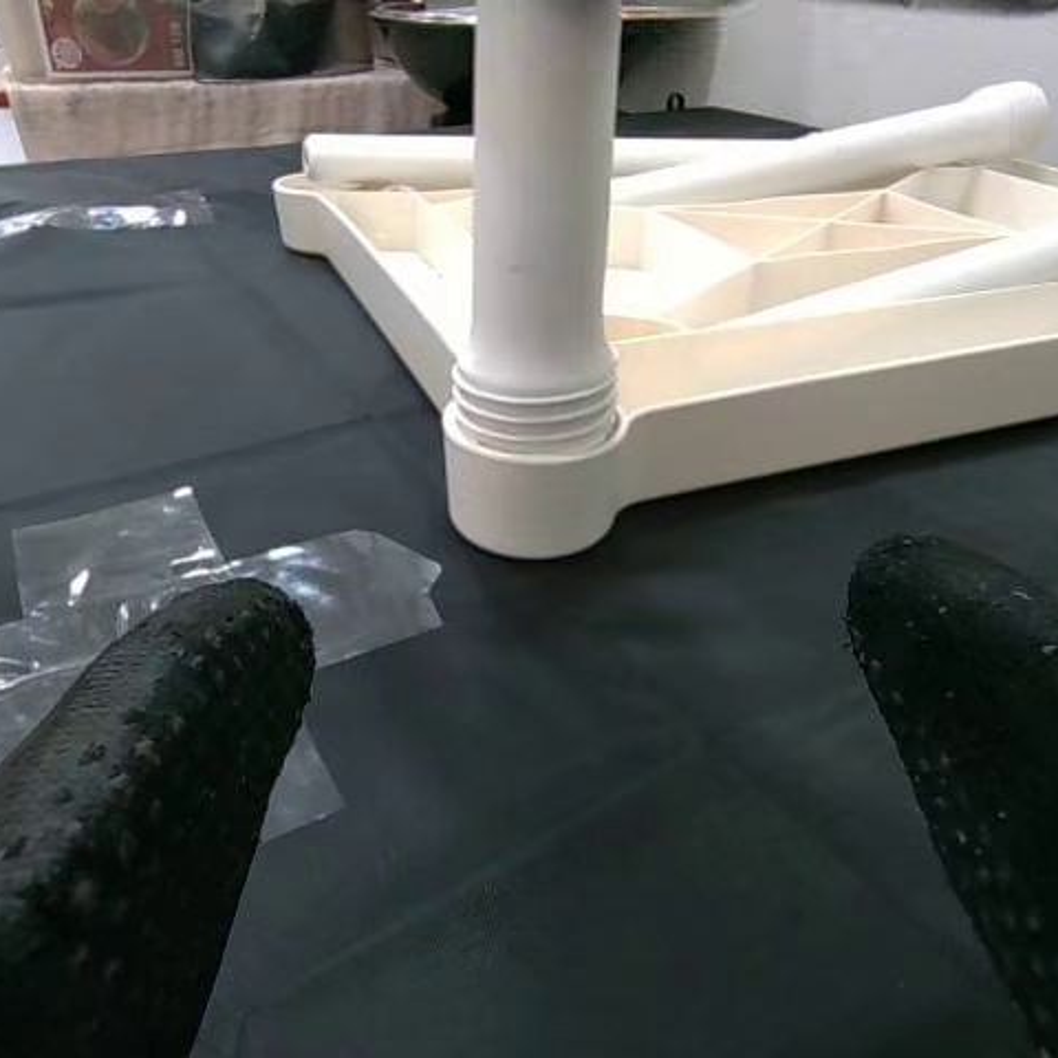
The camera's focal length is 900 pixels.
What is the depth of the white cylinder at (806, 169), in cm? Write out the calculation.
True size ≈ 22.6 cm
Edges: (675, 202), (1048, 110)
Apparent size = √((1048 − 675)² + (202 − 110)²) = 384 px
Depth = focal length × true size ÷ apparent size = 900 × 22.6 ÷ 384 = 53.0 cm
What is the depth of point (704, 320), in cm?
37.9
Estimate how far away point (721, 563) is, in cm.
27.3
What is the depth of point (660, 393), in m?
0.322
